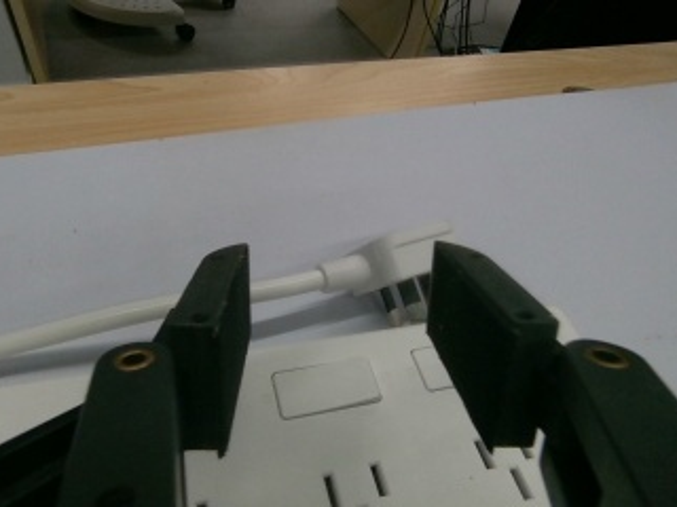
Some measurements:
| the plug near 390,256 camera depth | 15.8cm |
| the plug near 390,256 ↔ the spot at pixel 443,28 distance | 171.8cm |
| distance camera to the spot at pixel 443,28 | 164.4cm |
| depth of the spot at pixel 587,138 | 31.0cm |
